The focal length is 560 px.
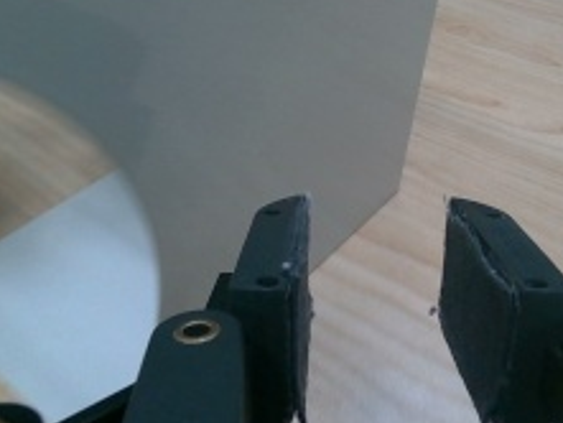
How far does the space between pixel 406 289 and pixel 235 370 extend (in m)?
0.121

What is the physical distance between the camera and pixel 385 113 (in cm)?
17.7

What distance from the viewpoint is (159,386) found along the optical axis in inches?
2.43

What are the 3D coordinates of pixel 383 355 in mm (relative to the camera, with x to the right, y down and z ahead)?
(30, 42, 158)

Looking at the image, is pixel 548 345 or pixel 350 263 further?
pixel 350 263

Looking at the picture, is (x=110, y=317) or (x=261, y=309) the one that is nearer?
(x=261, y=309)

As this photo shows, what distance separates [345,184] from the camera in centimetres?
17.8

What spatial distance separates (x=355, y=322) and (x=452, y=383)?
0.109 feet

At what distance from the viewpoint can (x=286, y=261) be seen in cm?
8.2

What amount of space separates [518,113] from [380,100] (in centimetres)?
11.0

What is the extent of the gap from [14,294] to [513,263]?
152mm

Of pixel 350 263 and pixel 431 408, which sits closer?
pixel 431 408

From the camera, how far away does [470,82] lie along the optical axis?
0.266 m

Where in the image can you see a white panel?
(238, 62)

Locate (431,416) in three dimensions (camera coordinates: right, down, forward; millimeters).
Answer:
(41, 55, 145)

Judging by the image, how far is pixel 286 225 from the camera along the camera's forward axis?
0.093 metres

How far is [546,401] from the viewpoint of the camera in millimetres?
74

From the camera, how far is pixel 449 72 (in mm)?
272
